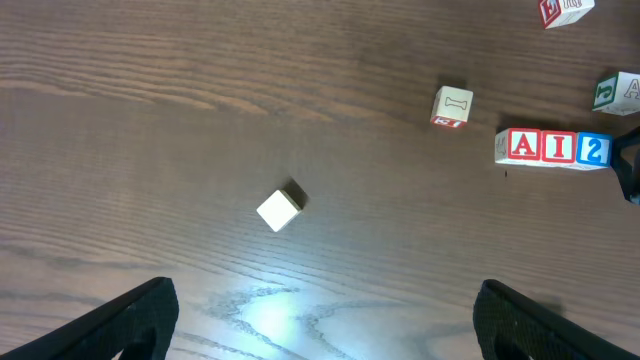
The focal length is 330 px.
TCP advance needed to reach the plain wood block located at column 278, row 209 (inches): 8.0
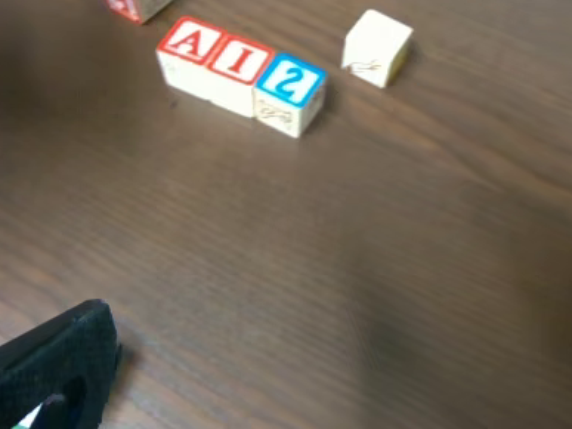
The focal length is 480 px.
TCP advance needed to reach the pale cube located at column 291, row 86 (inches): 7.1
